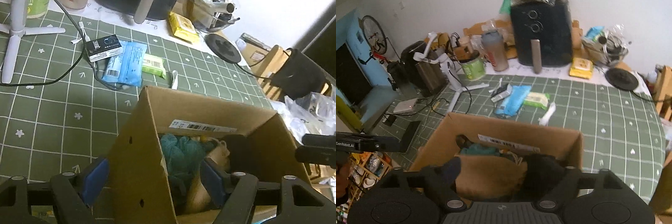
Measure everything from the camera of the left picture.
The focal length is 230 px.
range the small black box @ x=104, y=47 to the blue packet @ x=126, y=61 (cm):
6
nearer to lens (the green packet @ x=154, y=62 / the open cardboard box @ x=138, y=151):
open cardboard box
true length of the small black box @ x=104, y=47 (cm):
7
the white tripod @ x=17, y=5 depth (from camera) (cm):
34
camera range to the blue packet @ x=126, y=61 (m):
0.49
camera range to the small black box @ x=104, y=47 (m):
0.46
